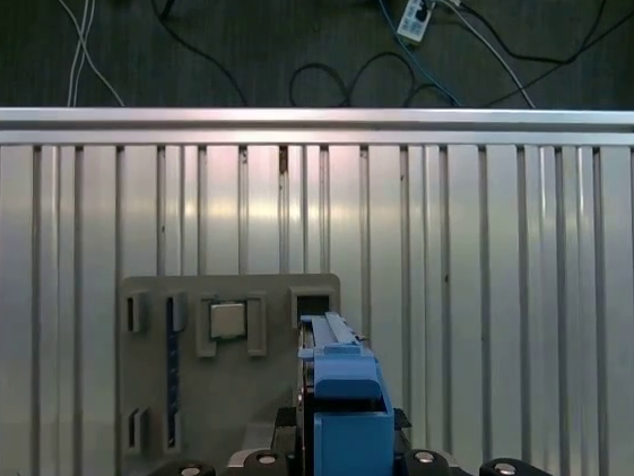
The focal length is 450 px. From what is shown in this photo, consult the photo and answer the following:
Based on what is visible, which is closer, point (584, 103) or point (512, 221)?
point (512, 221)

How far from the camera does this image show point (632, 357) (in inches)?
17.75

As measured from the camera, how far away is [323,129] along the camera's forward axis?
0.449m

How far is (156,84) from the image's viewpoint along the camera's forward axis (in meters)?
1.289

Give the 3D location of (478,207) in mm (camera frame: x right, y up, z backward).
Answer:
(162, 30, -453)

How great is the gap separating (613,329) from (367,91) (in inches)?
40.32

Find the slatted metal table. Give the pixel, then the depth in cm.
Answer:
(514, 320), 44.7 cm

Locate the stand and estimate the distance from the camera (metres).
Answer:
(233,354), 0.420 metres

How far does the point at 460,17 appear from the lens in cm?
134.8

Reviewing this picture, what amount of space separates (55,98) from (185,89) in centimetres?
37.5

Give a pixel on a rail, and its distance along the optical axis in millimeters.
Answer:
(311, 118), 448 millimeters

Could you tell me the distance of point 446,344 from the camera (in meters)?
0.445

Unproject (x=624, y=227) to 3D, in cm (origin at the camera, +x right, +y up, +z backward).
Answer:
(31.4, 1.0, -46.0)

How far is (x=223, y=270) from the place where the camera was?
43.3 cm

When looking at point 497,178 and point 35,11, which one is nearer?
point 497,178

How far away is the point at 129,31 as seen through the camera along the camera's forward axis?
1.295 meters

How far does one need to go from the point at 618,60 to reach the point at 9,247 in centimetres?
162.8

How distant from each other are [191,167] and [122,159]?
0.070m

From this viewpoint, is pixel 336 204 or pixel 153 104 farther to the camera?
pixel 153 104

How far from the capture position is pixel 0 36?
1285 millimetres
